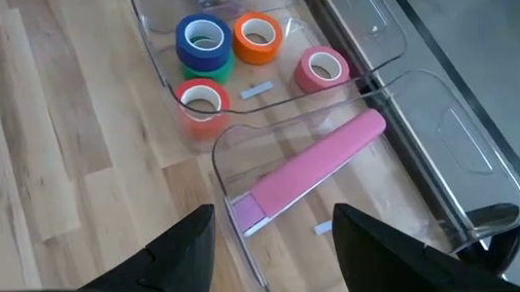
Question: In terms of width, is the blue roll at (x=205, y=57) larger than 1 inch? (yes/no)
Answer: Yes

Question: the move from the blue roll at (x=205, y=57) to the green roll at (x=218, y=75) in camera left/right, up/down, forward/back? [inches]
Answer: 0.5 inches right, 0.5 inches down and 1.1 inches forward

